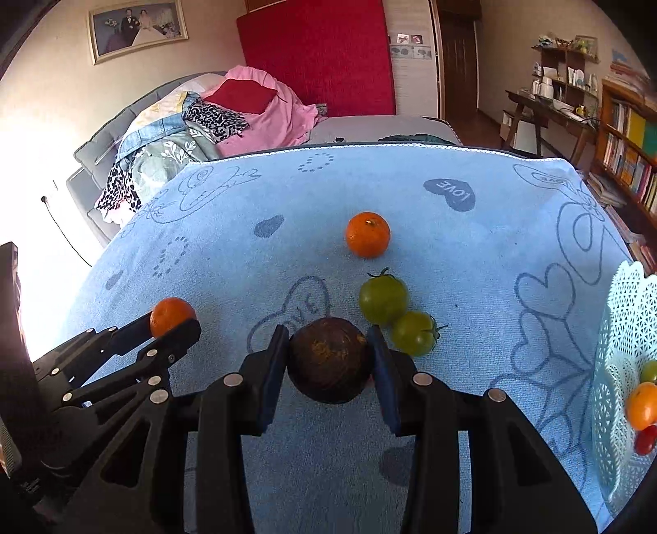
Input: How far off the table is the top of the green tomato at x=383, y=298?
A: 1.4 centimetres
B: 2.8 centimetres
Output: B
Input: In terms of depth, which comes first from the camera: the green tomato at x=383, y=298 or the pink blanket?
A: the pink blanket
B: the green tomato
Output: B
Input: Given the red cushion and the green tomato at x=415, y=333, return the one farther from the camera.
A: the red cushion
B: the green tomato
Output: A
